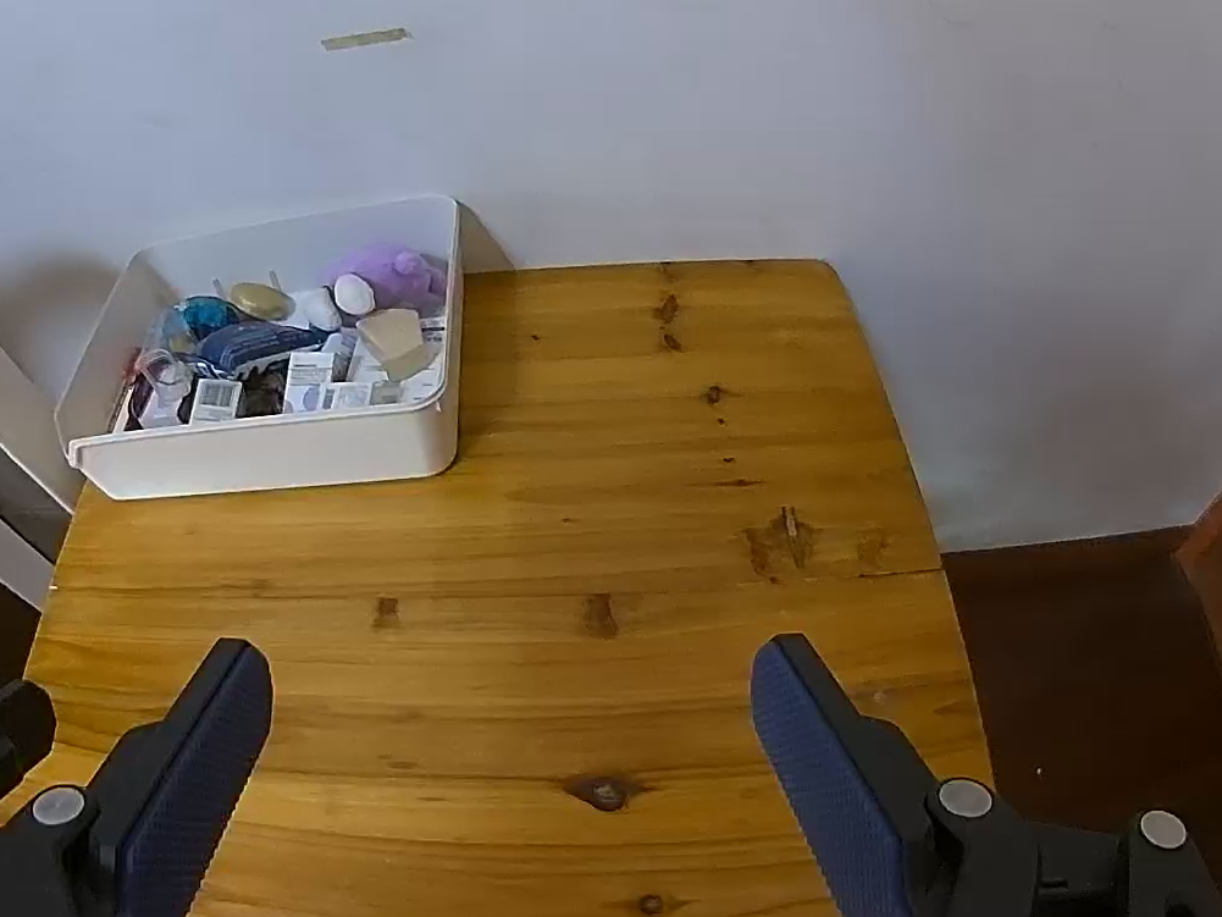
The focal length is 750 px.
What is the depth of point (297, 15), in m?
0.472
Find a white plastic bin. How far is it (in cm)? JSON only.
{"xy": [392, 440], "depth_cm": 49.0}
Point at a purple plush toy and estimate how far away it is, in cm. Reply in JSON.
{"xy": [398, 275], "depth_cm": 56.6}
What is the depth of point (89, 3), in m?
0.448
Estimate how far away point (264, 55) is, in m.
0.497
